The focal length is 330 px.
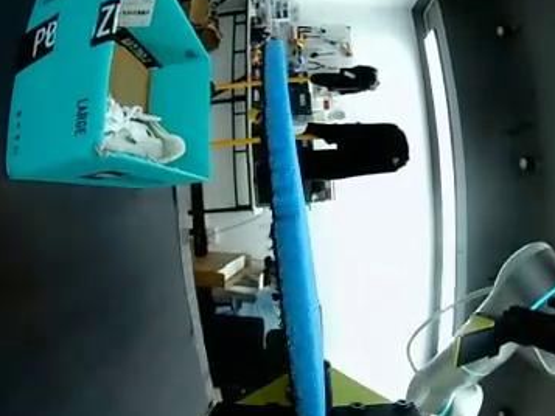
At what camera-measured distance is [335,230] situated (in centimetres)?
317.3

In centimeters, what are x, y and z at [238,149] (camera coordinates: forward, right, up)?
(326.0, -39.5, 58.7)

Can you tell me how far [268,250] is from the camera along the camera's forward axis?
3.316 meters

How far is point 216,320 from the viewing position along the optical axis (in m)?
1.970

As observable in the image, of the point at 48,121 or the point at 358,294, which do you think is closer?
the point at 48,121

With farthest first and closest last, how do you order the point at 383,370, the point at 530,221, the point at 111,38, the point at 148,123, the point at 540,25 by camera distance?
the point at 383,370
the point at 530,221
the point at 540,25
the point at 148,123
the point at 111,38

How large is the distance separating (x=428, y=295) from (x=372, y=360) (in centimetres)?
93.9

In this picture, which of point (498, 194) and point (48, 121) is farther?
point (498, 194)

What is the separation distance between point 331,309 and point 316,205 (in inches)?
41.94

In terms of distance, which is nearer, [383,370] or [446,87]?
[446,87]

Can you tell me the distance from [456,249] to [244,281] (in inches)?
79.34

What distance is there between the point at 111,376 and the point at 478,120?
11.215 feet

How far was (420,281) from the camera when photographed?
314.4cm

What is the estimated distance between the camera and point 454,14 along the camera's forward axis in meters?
2.702

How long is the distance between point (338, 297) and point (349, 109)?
1.920 meters

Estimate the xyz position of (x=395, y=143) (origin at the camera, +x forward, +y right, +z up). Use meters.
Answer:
(2.082, 0.780, 0.449)

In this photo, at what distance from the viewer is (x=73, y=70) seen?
274 mm

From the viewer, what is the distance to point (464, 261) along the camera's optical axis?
2.768m

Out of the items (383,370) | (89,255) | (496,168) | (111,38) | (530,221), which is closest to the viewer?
(111,38)

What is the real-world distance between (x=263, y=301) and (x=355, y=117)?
6.666ft

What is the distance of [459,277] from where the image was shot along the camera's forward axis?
278.3 cm

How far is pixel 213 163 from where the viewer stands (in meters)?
3.262

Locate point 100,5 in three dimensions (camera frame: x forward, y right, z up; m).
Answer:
(0.271, -0.200, 0.226)
